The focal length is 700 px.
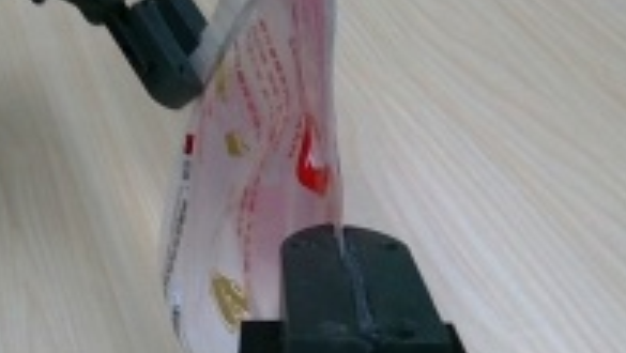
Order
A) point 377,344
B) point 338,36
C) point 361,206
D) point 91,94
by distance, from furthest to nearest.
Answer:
point 338,36 > point 91,94 > point 361,206 > point 377,344

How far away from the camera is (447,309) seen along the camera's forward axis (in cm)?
33.0

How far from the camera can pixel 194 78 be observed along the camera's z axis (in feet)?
0.856

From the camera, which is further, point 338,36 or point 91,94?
point 338,36

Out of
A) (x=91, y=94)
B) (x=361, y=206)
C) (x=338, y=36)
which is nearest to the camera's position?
(x=361, y=206)

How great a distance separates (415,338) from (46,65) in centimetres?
41.8

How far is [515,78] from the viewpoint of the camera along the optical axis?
43.2cm

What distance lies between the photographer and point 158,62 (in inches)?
10.19

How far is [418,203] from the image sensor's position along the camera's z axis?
370 mm

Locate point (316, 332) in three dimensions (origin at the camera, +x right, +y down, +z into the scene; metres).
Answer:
(0.000, 0.018, 0.079)

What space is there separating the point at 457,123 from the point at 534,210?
0.230 feet

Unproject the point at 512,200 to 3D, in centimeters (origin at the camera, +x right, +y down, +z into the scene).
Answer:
(10.4, 1.3, 37.2)

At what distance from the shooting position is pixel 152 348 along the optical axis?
316 millimetres

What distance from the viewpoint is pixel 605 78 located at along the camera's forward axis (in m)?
0.432

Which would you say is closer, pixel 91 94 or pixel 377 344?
pixel 377 344

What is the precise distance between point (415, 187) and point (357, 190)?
31 mm

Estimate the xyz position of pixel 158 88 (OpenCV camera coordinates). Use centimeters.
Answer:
(-5.8, -3.3, 26.3)

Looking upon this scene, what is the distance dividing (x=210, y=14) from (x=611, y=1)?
265mm

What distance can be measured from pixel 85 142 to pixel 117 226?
0.066 meters

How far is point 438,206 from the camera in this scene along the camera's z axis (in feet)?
1.212

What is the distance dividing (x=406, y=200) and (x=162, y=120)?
150 millimetres

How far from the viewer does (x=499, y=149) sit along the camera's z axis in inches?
15.58
